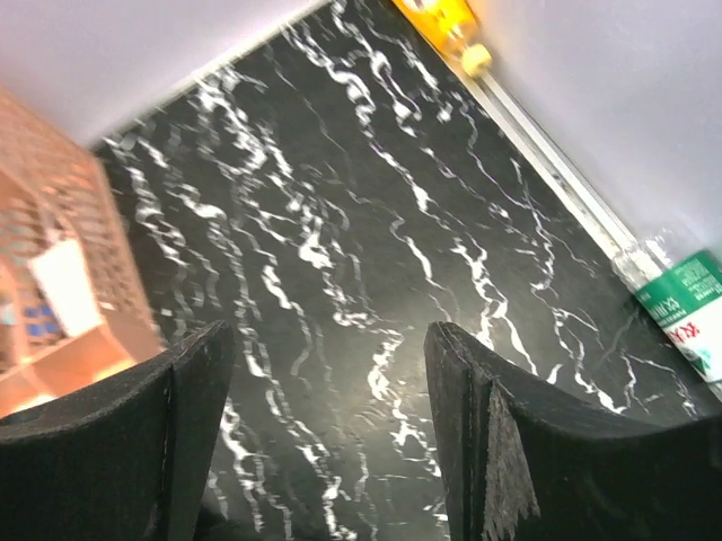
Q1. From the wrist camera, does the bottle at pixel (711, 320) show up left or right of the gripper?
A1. Right, that's it.

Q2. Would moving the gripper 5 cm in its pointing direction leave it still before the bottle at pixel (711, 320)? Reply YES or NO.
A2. YES

